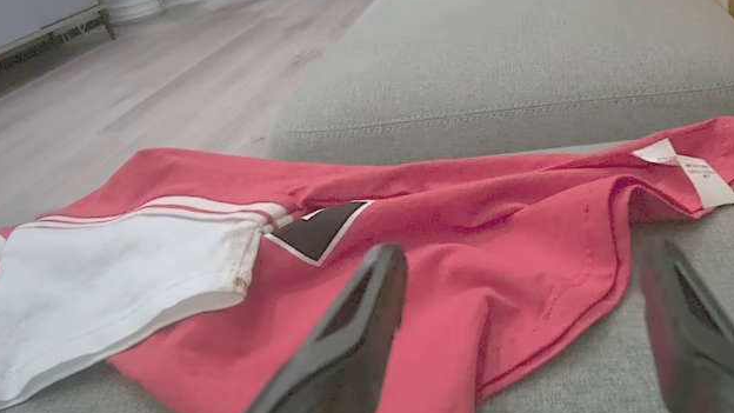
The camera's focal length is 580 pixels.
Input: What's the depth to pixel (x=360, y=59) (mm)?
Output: 705 mm
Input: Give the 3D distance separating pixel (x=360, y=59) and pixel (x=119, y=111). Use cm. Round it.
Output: 153 cm
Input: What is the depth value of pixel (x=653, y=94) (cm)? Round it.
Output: 51 cm
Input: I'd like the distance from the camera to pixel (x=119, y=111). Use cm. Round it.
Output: 204 cm
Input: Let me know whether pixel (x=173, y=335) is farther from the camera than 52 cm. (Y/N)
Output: N
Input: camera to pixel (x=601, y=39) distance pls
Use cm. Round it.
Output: 58 cm
